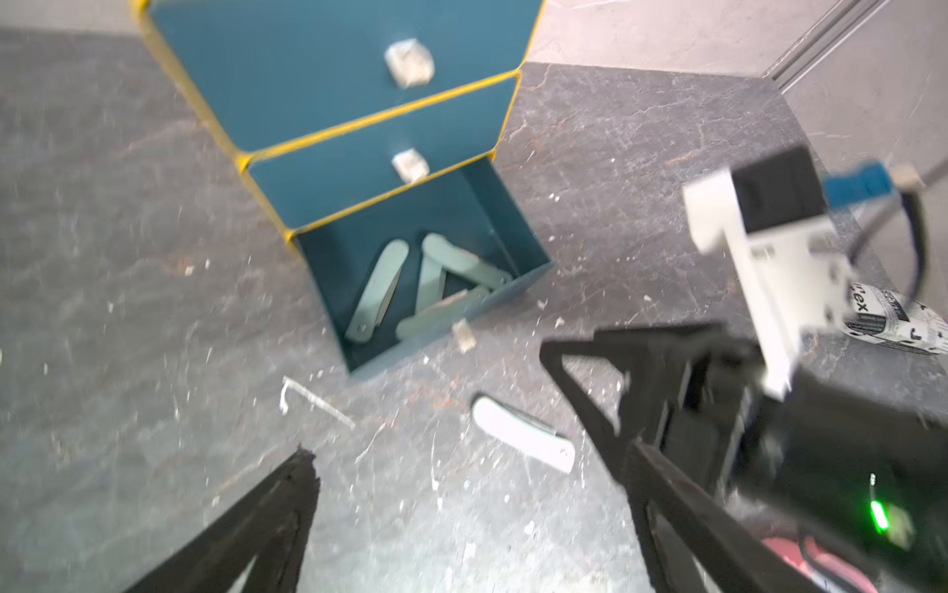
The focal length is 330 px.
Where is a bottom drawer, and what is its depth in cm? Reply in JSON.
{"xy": [462, 206], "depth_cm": 35.6}
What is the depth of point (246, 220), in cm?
31.3
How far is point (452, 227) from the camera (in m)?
0.346
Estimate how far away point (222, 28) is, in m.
0.122
